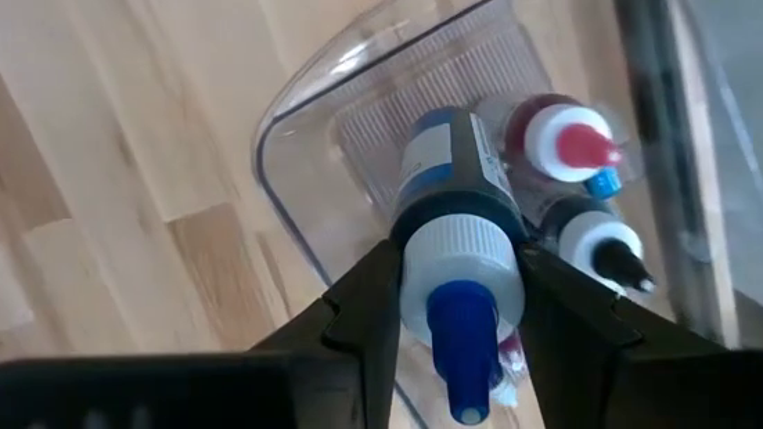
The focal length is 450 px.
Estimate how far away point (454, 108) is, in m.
0.161
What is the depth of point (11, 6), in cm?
21.8
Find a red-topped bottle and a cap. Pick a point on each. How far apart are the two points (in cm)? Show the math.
Red-topped bottle: at (553, 133), depth ≈ 15.4 cm
Cap: at (463, 317), depth ≈ 8.4 cm
Offset in the image plane ≈ 5.7 cm
Depth offset = 15.4 - 8.4 = 7.0 cm
Distance = √(offset in the image plane² + depth offset²) = √(5.7² + 7.0²) = 9.0 cm
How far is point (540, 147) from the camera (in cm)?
15.7
